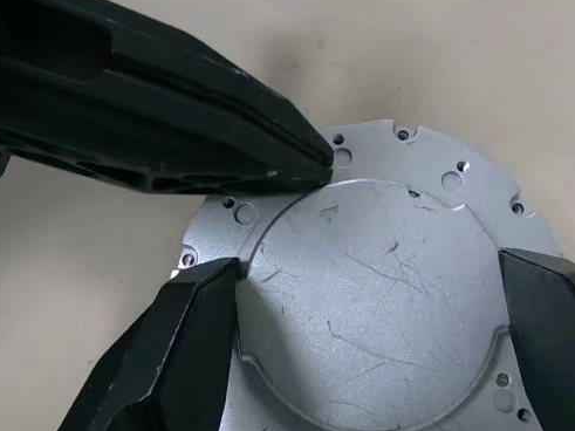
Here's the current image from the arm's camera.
Determine whether point (469, 206) or point (57, 74) is closer to the camera.
Point (57, 74).
What's the distance from my viewpoint to the spoked rotor at (355, 336)?
About 9.3 centimeters.
Give me the range from the camera to point (224, 271).
About 9.2 centimeters.
How far away from the viewer does point (120, 27) sit?
About 8.0 centimeters.
How far off is point (209, 117) from the spoked rotor at (355, 336)?
About 5.2 centimeters.
